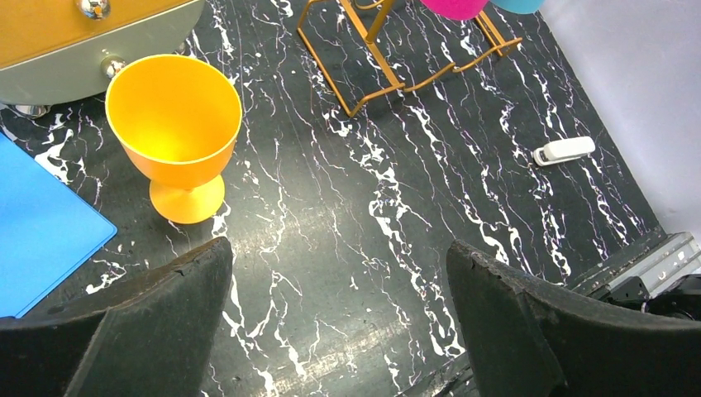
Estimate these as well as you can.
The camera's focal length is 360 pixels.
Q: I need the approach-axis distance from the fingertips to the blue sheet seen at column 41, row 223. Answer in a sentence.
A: The gripper's remaining advance to be level with the blue sheet seen at column 41, row 223 is 11.0 cm.
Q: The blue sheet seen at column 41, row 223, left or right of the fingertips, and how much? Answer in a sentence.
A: To line the gripper up with the blue sheet seen at column 41, row 223, it needs to move 27.6 cm to the left.
